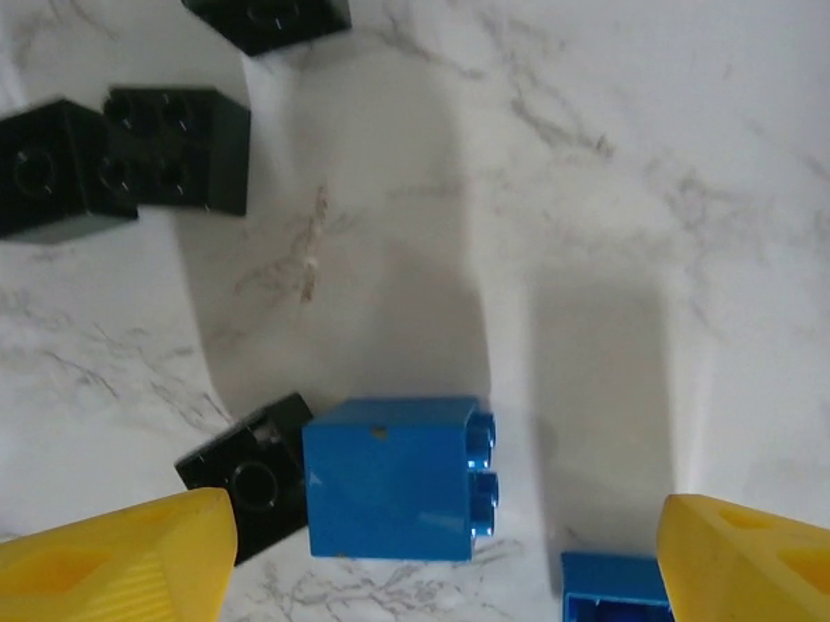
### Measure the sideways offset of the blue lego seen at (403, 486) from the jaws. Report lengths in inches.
Left 0.4in

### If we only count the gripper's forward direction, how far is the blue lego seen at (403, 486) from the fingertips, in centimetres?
2.5cm

